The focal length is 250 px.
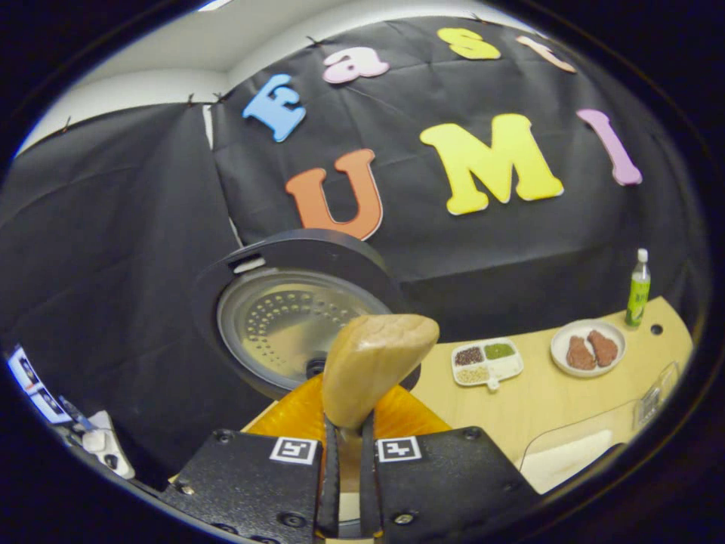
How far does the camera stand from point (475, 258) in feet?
2.018

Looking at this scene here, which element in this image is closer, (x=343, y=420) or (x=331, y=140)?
(x=343, y=420)

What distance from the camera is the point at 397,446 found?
0.196 ft

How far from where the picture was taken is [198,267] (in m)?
0.713

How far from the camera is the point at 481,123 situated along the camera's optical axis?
505 mm

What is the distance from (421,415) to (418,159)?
2.276 feet

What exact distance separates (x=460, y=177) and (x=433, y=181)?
0.080 metres

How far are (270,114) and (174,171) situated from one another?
0.456 metres

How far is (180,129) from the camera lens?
0.626m

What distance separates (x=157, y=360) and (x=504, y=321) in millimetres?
1081

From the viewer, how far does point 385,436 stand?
0.072m

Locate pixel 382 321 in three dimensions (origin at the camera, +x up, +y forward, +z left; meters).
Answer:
(-0.020, 0.084, -0.007)

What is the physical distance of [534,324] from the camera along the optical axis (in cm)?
57.5

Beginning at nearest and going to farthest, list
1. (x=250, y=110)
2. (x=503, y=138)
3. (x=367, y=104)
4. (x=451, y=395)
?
(x=451, y=395) → (x=503, y=138) → (x=367, y=104) → (x=250, y=110)

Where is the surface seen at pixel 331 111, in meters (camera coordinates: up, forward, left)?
(0.616, 0.642, 0.089)

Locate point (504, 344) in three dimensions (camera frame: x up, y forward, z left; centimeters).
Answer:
(-20.6, 52.2, -37.0)

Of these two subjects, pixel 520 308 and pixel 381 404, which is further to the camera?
pixel 520 308

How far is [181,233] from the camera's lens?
2.236 ft

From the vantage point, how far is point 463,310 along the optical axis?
65.4 cm

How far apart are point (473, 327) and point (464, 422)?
0.365 meters

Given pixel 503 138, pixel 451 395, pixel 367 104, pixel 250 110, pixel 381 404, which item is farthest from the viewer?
pixel 250 110

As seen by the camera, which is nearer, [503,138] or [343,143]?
[503,138]

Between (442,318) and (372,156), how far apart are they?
1.921 feet
